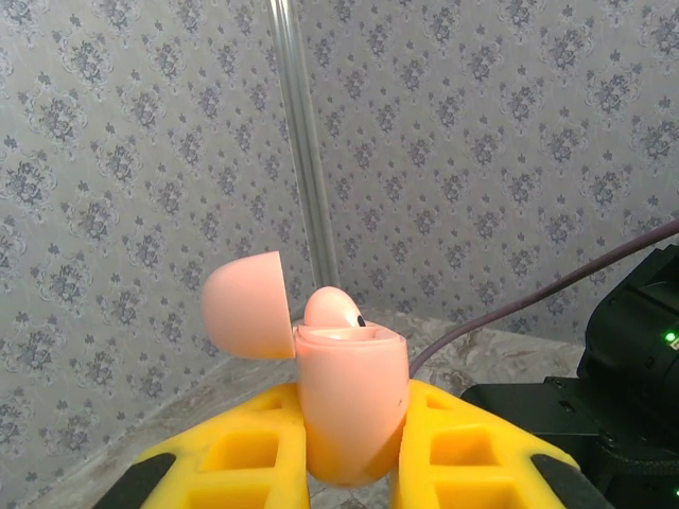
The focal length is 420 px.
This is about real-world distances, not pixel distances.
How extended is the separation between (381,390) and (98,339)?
60.4 centimetres

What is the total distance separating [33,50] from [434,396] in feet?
1.970

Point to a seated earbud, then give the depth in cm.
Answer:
(331, 308), 9.3 cm

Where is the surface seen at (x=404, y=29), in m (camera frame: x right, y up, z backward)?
(0.113, 0.379, -0.694)

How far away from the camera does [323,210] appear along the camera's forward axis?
916 mm

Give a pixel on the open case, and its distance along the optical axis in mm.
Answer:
(350,403), 72 mm

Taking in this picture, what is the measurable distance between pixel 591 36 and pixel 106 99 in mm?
656

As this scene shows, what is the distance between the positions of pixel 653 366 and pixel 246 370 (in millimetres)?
616

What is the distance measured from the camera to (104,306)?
1.867ft

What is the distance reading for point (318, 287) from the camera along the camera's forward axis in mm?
976

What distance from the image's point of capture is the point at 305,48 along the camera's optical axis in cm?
80.8

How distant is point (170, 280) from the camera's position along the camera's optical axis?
65.1 cm

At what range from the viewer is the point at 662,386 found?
0.538 ft

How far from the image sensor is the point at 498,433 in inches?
2.72

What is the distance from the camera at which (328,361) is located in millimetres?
73

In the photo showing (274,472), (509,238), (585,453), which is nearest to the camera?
(274,472)

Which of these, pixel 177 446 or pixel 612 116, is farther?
pixel 612 116

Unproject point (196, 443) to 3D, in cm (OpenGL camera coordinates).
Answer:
(-2.3, -3.1, -6.8)
